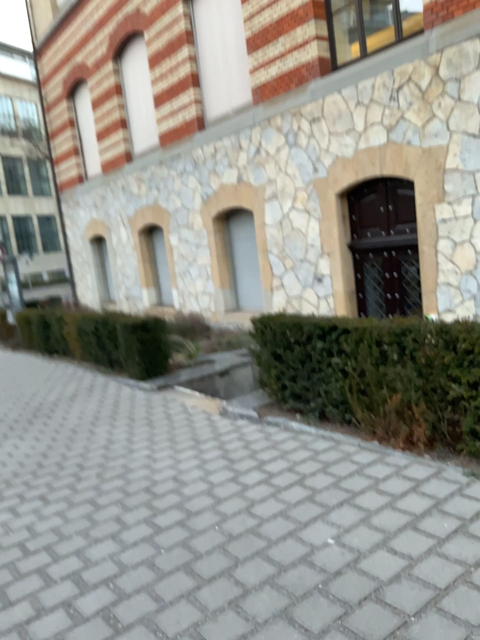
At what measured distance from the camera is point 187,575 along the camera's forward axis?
7.93ft

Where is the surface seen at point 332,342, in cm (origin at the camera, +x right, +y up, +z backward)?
(69, -22, -395)

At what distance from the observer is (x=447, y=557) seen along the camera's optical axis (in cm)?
225

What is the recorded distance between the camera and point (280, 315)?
4.48 metres

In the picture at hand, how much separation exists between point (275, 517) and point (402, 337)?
4.66 feet

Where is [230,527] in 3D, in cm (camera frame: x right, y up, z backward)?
(-5, -110, -276)

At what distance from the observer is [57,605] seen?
7.75ft

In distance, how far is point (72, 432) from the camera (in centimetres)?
454

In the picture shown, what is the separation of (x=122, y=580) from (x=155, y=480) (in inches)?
40.8

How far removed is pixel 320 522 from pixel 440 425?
44.0 inches

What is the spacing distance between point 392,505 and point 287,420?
1.73 m

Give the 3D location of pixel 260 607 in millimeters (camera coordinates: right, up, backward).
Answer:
(81, -1124, -2047)

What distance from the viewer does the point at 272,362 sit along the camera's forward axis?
4.57 meters

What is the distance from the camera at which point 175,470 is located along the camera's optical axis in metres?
3.60

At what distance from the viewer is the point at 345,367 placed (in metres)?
3.90

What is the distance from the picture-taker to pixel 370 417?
3740 mm

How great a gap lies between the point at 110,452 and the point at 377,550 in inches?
91.4
